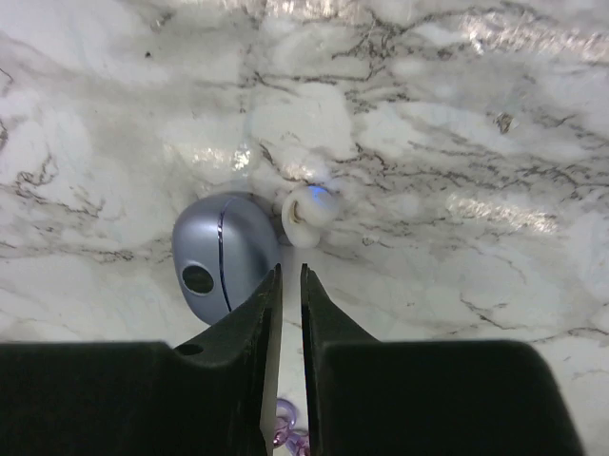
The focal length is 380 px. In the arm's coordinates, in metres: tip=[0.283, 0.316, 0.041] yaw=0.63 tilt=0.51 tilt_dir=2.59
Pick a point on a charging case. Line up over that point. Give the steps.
Charging case: pixel (225, 256)
Going straight down, the gripper lands at: (306, 249)
Offset right in the image ≈ -0.027 m
Offset up in the image ≈ 0.007 m
Image right, in the arm's axes = (cos(yaw), sin(yaw)) = (cos(0.63), sin(0.63)) = (0.808, 0.589)
Image up, in the arm's axes = (-sin(yaw), cos(yaw)) = (-0.589, 0.808)
Move = offset right * image right + offset up * image up = -0.027 * (0.808, 0.589) + 0.007 * (-0.589, 0.808) = (-0.026, -0.010) m
New position = tip + move = (0.283, 0.316) + (-0.026, -0.010) = (0.257, 0.306) m
Distance to move = sqrt((-0.026)^2 + (-0.010)^2) = 0.028 m
Lined up already (within 0.02 m)? 0.028 >= 0.02, so no
